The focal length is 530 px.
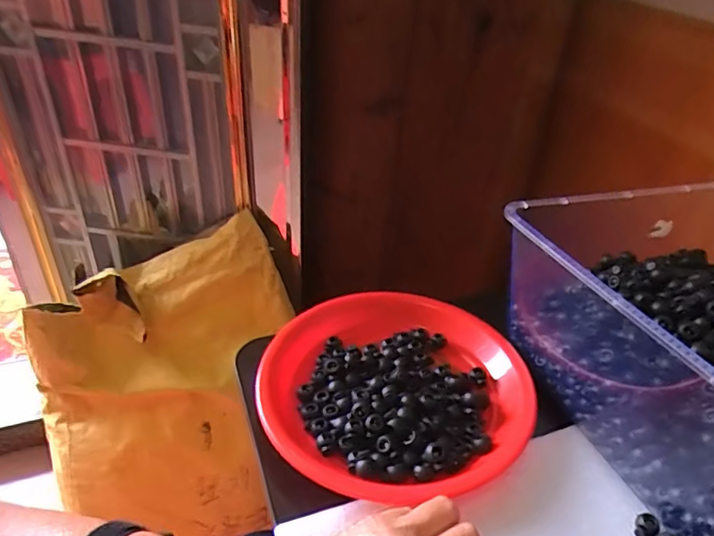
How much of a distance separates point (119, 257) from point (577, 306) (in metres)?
0.76

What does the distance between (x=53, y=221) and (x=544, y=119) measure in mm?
960

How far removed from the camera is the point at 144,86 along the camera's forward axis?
2.681ft

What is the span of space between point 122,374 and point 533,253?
23.83 inches

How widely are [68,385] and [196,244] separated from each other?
0.27 m

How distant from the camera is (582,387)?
421 millimetres

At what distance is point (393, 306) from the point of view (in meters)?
0.54

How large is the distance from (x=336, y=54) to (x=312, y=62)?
0.131ft

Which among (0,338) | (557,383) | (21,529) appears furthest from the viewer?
(0,338)

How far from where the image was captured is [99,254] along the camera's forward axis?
0.94 meters

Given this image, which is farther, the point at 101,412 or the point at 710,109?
the point at 101,412

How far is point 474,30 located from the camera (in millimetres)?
810

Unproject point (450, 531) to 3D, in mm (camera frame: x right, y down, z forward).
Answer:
(54, 151, 300)

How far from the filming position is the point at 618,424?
383 mm

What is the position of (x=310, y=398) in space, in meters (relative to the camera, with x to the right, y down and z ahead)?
(-0.038, 0.109, 0.446)

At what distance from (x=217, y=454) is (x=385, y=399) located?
0.56 metres

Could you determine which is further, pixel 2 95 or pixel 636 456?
pixel 2 95

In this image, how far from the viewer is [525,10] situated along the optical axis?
0.78m

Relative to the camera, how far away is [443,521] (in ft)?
1.00

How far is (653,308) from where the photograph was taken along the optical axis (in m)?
0.42

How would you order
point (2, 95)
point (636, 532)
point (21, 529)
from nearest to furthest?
point (21, 529)
point (636, 532)
point (2, 95)

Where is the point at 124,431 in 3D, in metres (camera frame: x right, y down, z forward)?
(-0.365, 0.258, 0.872)
